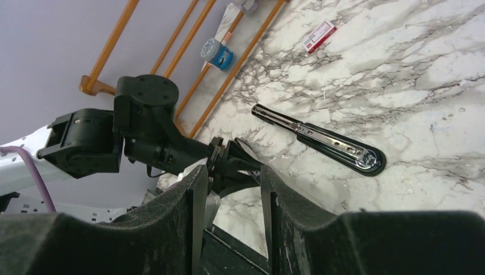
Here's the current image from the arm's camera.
1. The blue-capped jar at pixel (216, 54) — how wide is it in reality? In cm, please. Return JSON.
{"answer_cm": 6.0}
2. the blue-capped jar at pixel (216, 54) vs the white-and-red packet, which is further away
Return JSON.
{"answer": "blue-capped jar"}
3. What length does the blue-capped jar at pixel (216, 54) have? In cm, please. Return JSON.
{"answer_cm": 9.0}
4. If you measured straight from the blue-capped jar at pixel (216, 54) to the white-and-red packet at pixel (324, 31) with a ruler, what would you get? In cm, please. Return JSON.
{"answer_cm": 29.9}
